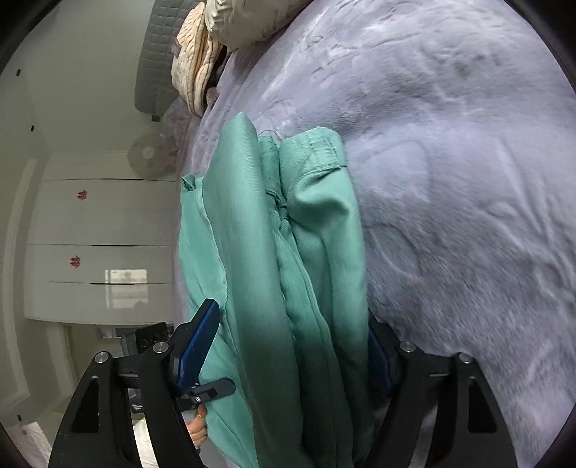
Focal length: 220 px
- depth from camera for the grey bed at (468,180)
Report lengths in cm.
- 5.0 centimeters.
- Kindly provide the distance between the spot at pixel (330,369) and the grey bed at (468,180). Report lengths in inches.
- 3.7 inches.
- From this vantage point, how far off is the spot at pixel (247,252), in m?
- 0.093 meters.
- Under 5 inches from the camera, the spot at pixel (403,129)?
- Yes.
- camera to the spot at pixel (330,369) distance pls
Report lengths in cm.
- 8.7 centimeters.
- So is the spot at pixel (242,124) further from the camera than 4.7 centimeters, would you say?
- Yes.
